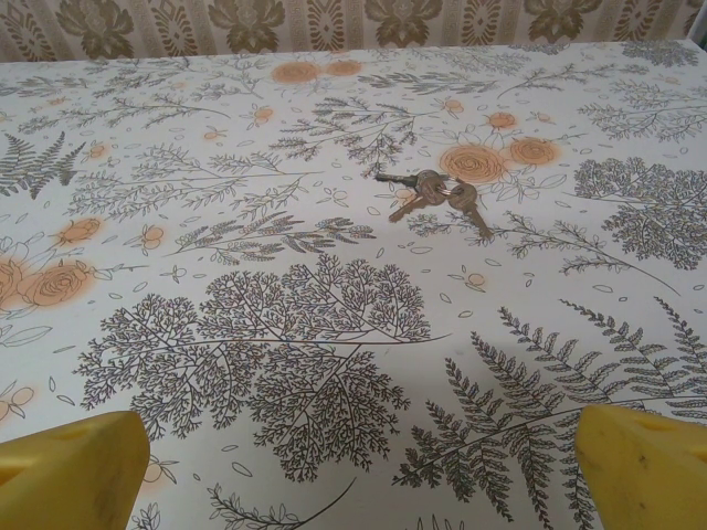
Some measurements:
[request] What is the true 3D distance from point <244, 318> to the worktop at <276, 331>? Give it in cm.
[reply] 1.8 cm
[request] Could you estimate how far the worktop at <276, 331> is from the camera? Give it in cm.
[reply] 19.5 cm
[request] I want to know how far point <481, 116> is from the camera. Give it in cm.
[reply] 30.4 cm
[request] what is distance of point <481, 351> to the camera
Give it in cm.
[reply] 18.4 cm
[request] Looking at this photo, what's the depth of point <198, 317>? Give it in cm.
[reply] 20.2 cm
